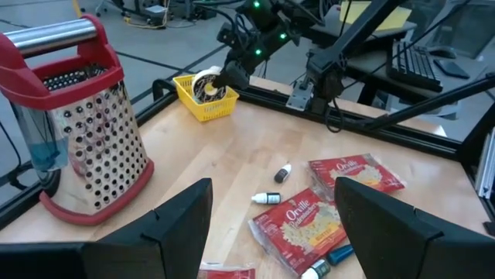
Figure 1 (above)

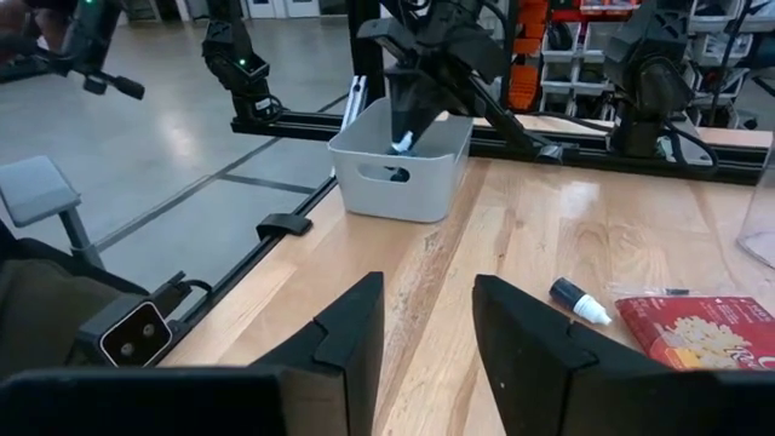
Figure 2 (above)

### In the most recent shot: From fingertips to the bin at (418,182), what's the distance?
29.6 centimeters.

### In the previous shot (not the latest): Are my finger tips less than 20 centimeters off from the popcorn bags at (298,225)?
Nope.

